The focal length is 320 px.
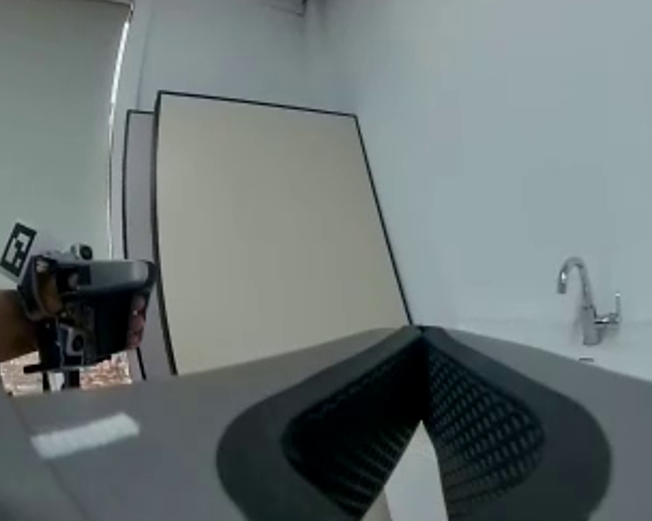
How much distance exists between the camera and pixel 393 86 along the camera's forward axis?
1286 mm

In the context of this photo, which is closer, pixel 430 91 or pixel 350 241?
pixel 430 91

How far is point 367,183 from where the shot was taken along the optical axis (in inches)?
59.03

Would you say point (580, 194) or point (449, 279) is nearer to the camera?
point (580, 194)

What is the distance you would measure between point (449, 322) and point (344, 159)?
0.859m

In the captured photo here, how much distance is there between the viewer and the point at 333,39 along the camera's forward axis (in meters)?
1.646

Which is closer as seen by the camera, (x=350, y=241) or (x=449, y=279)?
(x=449, y=279)

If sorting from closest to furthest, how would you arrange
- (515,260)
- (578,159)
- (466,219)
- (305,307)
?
(578,159), (515,260), (466,219), (305,307)

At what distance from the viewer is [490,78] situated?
0.874 meters

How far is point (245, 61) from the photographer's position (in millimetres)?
1668

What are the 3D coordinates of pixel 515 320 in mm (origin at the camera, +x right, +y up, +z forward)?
(617, -235, 988)

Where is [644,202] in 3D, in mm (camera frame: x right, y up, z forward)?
(796, 98, 557)

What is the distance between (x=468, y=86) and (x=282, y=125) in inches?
31.88

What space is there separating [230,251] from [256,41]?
133.9 centimetres

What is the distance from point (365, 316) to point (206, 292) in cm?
60.1

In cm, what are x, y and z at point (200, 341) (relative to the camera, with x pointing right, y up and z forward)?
(-39.7, -26.2, 108.3)

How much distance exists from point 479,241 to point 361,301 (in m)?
0.543

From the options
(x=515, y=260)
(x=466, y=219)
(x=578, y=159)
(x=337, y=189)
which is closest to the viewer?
(x=578, y=159)

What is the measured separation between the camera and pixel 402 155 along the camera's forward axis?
1.308m

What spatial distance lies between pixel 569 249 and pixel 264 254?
1.024 meters

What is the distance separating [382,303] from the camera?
140.1cm

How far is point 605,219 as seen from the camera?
2.167 feet

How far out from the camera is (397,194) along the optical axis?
1370 mm
